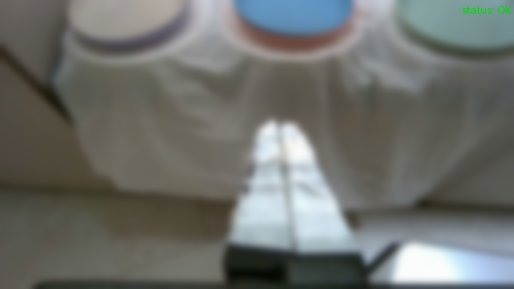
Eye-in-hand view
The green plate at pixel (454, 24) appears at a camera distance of 41.4 cm.
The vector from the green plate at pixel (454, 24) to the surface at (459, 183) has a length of 36.4 cm.
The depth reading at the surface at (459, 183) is 59.3 cm.
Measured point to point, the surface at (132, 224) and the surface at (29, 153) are 29.5 cm apart.
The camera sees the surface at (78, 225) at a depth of 72.0 cm.
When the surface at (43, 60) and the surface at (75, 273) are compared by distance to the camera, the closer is the surface at (43, 60).
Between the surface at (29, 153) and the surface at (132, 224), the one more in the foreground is the surface at (29, 153).
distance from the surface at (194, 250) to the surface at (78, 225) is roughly 33.3 cm
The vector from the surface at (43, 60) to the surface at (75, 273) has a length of 55.0 cm.
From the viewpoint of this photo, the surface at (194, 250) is 69.7 cm away.
